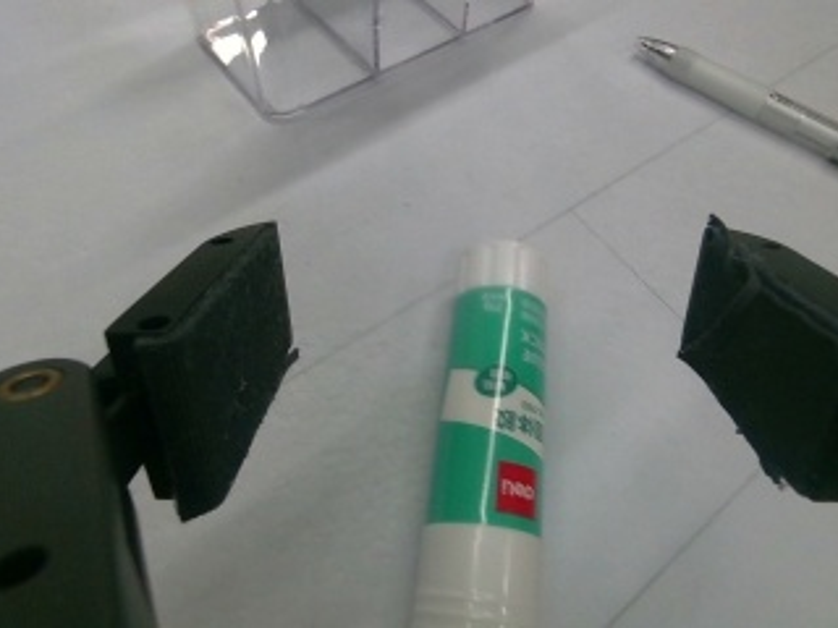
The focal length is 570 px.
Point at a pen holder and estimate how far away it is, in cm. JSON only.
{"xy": [297, 48], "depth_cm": 21.2}
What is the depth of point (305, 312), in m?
0.16
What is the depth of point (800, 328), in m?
0.08
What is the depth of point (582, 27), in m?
0.23
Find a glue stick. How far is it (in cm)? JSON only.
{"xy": [480, 542], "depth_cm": 11.2}
